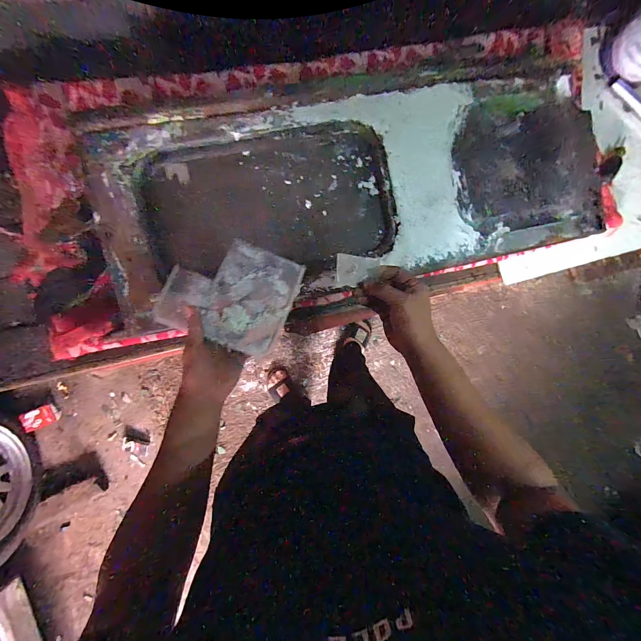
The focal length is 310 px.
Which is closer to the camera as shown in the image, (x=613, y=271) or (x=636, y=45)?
(x=636, y=45)

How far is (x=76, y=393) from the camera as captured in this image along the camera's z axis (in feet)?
4.111

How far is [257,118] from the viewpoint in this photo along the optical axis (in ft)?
1.811

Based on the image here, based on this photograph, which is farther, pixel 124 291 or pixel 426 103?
pixel 426 103

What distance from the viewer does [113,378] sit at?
4.181 feet

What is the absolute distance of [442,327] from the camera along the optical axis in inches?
53.26

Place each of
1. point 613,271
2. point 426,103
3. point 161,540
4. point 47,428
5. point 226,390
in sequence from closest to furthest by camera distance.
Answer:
point 161,540 < point 226,390 < point 426,103 < point 47,428 < point 613,271

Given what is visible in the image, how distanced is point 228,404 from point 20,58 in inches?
42.08

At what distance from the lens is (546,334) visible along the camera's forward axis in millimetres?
1468

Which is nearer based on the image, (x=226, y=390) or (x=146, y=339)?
(x=226, y=390)

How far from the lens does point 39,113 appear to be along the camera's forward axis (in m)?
0.554

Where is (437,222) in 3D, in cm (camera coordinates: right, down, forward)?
(23.4, -19.5, 61.5)

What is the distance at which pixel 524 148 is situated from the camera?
63.1cm

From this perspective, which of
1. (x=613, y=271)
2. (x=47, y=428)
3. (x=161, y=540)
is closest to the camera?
(x=161, y=540)

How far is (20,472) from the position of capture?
1.154 meters

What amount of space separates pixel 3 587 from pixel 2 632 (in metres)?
0.122

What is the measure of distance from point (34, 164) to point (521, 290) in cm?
168.1

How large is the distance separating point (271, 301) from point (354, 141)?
374 millimetres

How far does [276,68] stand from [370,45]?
21.9 centimetres

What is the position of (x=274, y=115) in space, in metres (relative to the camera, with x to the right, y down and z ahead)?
(-0.084, -0.369, 0.553)

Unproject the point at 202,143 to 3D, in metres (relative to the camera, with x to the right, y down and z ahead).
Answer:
(-0.211, -0.317, 0.551)

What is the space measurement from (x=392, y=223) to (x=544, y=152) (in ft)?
1.191

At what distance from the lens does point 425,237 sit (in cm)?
61.1
